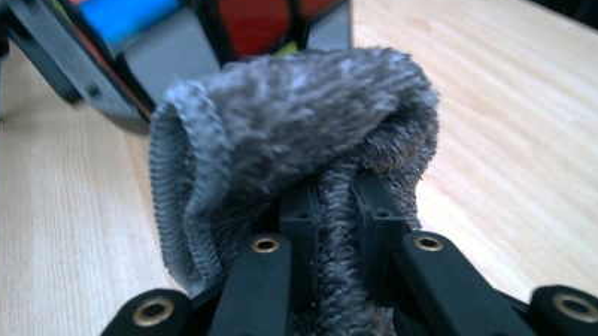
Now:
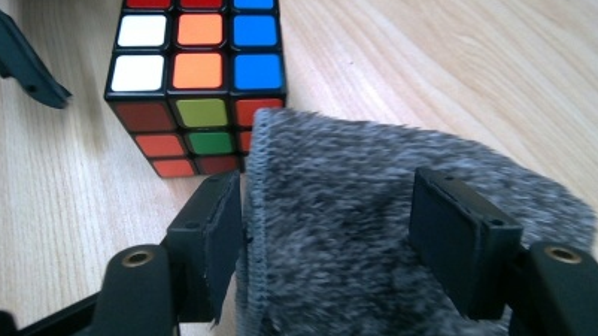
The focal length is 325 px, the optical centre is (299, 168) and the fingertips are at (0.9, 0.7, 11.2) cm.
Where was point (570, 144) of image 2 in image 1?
[505, 210]
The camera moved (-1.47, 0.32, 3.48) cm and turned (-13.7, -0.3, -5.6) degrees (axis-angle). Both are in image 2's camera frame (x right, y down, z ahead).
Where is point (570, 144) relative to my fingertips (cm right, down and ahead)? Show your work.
Match in image 1: (505, 210)
Lens distortion: small
Corrected for the turn = (505, 210) rotated by (13.7, 0.3, 5.6) degrees = (504, 152)
Shift in x = 504 - 570 = -66 px
Pixels from centre = 504 - 299 = 205 px
Depth = (focal length * move right - pixels from centre * move ahead) / shift = (325 * (-1.47) - 205 * 3.48) / (-66) = (-477.75 - 713.4) / (-66) = -1191.15 / (-66) = 18.0 cm
Right of the camera ~ 15.2 cm
Down from the camera ~ -1.4 cm
Offset = (right, down, depth) - fingertips = (15.2, -1.4, 18.0) - (0.9, 0.7, 11.2) = (14.3, -2.1, 6.8) cm
Between the fingers? no
